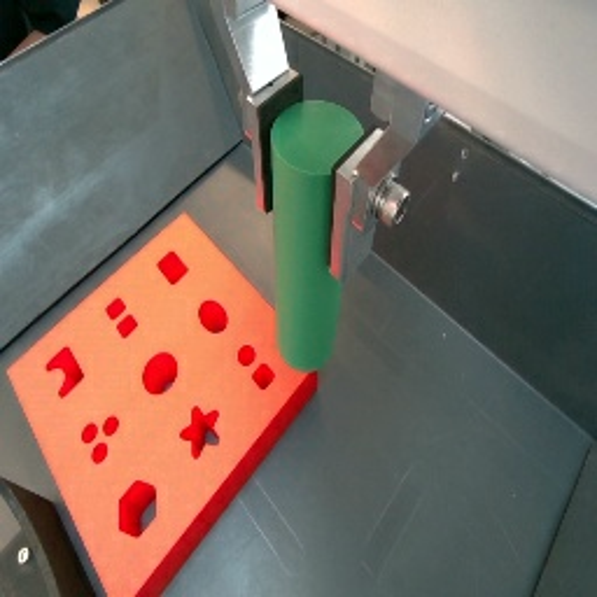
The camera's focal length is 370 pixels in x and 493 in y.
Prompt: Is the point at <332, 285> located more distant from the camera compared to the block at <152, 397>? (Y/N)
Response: N

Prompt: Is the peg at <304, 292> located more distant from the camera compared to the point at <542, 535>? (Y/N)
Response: N

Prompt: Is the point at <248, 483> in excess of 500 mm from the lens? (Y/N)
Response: N

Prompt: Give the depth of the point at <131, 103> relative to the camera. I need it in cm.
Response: Around 51 cm.

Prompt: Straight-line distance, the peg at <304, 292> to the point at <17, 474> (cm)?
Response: My estimate is 39 cm.

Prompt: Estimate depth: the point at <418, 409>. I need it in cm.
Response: Maybe 38 cm.

